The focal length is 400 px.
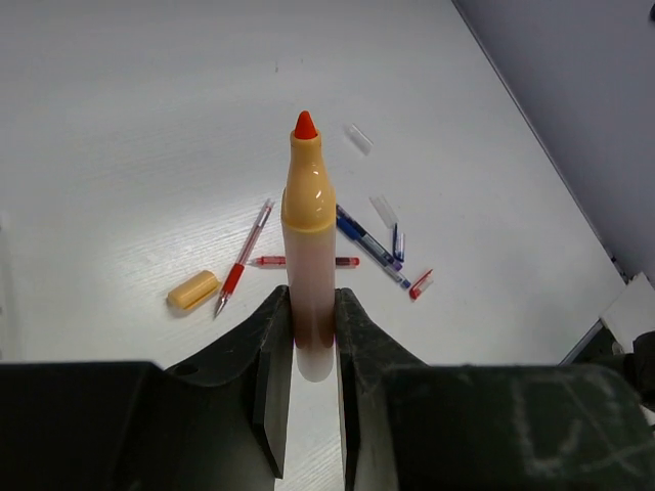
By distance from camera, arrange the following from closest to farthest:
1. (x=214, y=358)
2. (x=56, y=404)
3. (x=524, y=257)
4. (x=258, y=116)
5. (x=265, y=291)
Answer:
(x=56, y=404), (x=214, y=358), (x=265, y=291), (x=258, y=116), (x=524, y=257)

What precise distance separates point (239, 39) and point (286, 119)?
116 millimetres

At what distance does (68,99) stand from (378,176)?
13.26 inches

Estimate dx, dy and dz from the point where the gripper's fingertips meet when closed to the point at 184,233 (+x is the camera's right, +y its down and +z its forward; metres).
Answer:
(-0.130, -0.032, 0.221)

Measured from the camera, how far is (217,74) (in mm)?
448

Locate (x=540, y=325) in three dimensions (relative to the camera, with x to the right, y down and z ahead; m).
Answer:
(0.292, 0.104, 0.552)

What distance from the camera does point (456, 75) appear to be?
2.197 feet

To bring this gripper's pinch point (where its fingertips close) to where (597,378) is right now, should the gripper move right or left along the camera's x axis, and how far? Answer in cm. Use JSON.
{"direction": "right", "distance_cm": 3.0}

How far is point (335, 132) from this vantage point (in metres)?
0.50

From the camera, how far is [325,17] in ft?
1.86

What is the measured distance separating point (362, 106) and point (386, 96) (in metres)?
0.05

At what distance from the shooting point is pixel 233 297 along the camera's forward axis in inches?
14.64

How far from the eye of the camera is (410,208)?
0.52 metres

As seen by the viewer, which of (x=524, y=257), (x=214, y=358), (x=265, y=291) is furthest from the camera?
(x=524, y=257)

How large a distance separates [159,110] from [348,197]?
0.727 ft

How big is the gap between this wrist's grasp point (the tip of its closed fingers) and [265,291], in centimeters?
24.7

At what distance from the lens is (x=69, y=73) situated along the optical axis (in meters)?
0.37

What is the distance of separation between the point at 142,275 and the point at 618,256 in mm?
804

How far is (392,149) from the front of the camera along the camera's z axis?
53.6 centimetres

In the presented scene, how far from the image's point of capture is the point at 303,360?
13.7 cm

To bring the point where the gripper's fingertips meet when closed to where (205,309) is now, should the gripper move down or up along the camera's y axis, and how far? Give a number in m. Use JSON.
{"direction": "down", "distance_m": 0.036}

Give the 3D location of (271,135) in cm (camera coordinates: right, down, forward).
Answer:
(-6.7, -13.1, 45.4)

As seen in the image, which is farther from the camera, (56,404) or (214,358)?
(214,358)

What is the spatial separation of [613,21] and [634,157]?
0.22 m

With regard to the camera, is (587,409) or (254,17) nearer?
(587,409)

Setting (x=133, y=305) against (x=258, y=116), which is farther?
(x=258, y=116)

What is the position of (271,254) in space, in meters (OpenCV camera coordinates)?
(-0.059, 0.003, 0.405)
